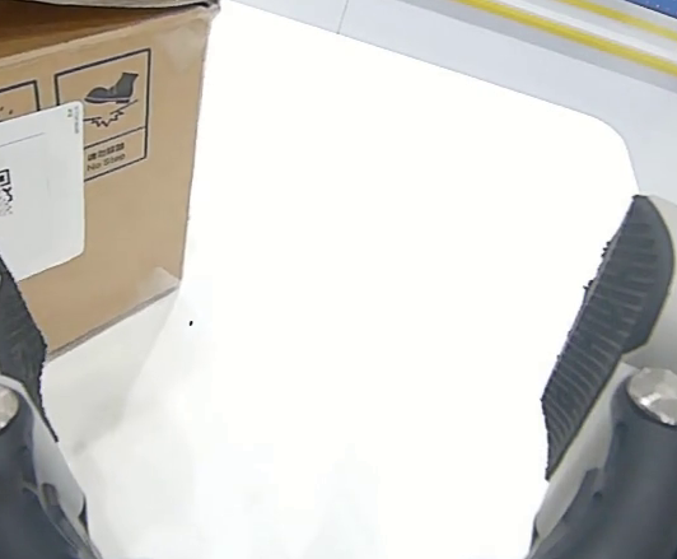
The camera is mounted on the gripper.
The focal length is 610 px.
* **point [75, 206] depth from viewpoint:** 0.226 m
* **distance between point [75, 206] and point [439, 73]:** 0.356 m
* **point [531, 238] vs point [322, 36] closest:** point [531, 238]
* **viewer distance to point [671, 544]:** 0.074 m
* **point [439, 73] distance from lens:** 0.499 m
